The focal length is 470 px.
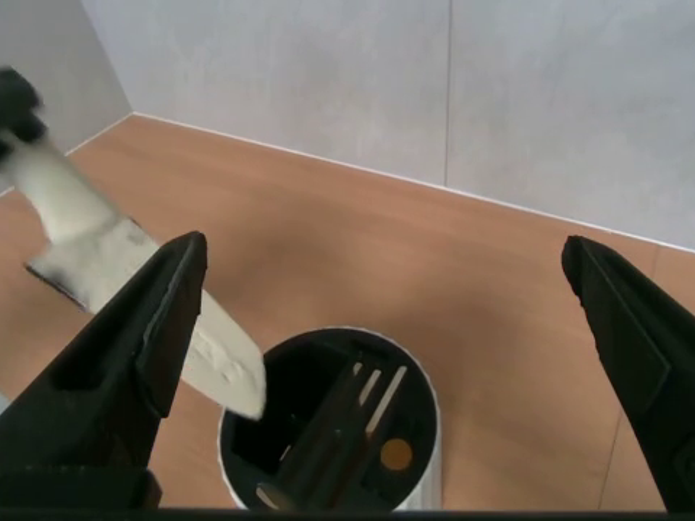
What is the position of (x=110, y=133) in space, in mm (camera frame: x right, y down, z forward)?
(-542, -291, 1094)

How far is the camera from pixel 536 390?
0.543 meters

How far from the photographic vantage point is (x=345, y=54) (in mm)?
717

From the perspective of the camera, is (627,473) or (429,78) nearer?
(627,473)

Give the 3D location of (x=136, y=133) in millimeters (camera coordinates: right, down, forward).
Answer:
(-478, -288, 1082)

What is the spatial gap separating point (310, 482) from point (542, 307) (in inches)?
16.90

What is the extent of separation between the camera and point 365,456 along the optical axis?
0.311 meters

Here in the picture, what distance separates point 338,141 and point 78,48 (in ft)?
1.976

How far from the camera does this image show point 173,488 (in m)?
0.511

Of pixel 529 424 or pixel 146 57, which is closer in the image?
pixel 529 424

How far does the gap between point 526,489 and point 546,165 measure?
428 mm

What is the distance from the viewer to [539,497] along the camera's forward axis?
0.464 m

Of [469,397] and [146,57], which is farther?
[146,57]

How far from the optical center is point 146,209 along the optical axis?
2.978ft

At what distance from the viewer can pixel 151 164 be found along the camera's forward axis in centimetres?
101.3

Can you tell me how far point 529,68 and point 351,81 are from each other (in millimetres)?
276

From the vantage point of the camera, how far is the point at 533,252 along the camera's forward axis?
68.9 cm
